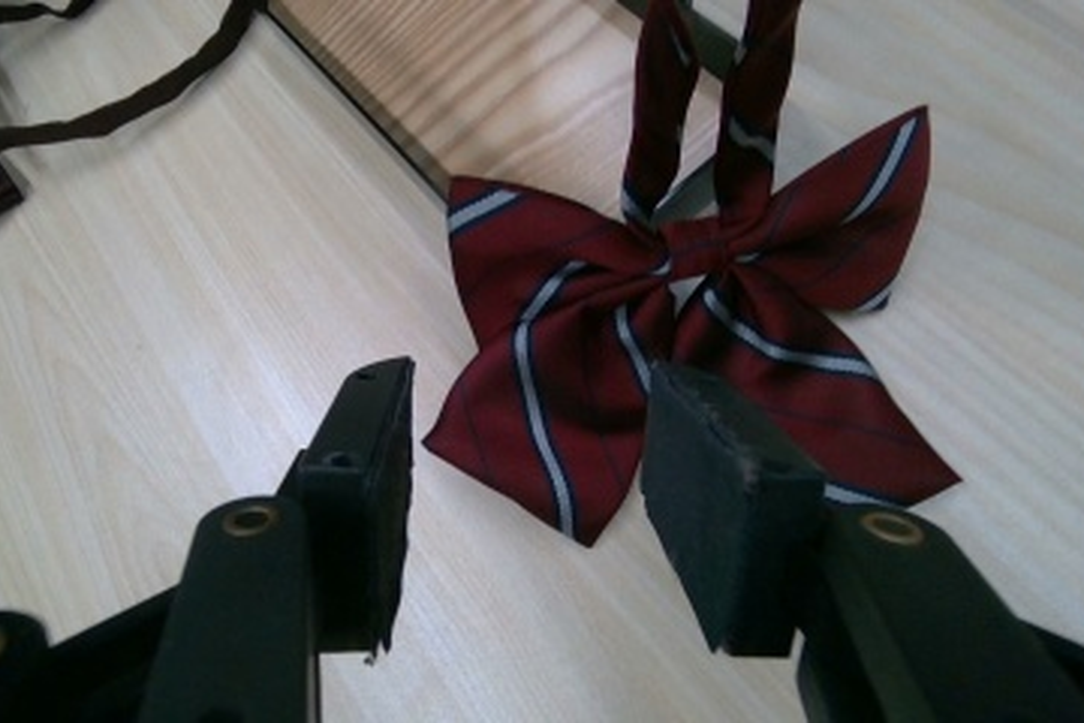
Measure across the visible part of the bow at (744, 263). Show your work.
True size ≈ 12.4 cm
Opposite edges: (459, 285), (903, 251)
Size in the image = √((903 - 459)² + (285 - 251)²) = 445 px
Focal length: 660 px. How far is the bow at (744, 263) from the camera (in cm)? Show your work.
Distance = focal length × true size / size in the image = 660 × 12.4 / 445 = 18.4 cm
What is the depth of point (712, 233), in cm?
18.0
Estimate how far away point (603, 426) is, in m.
0.199
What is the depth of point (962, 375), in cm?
18.8
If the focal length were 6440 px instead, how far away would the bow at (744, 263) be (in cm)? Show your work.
Distance = focal length × true size / size in the image = 6440 × 12.4 / 445 = 179.5 cm
